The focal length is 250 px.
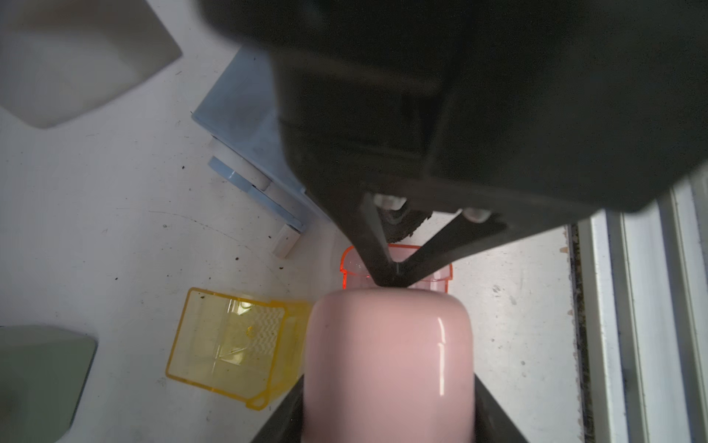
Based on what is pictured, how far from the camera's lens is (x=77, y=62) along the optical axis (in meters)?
0.21

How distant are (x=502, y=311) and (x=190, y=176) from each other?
226mm

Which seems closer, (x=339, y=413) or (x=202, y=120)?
(x=339, y=413)

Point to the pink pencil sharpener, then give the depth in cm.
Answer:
(387, 364), 7.1 cm

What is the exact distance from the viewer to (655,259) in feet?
0.47

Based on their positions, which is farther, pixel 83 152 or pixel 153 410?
pixel 83 152

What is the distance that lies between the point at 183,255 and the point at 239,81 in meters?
0.11

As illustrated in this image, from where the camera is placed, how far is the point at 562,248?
0.15 m

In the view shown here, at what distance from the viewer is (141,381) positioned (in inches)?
6.20

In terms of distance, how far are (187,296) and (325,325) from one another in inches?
5.53

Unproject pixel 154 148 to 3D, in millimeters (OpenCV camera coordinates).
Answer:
(-166, -62, 186)

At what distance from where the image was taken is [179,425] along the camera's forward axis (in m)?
0.15

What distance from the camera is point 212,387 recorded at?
0.15 meters

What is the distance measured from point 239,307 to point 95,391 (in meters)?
0.10

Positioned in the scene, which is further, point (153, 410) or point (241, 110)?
point (153, 410)

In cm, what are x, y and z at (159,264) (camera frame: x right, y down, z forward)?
(-14.8, 1.8, 17.0)

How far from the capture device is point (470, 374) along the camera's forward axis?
0.08 metres

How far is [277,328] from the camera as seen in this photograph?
0.15 metres

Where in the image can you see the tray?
[440,274]
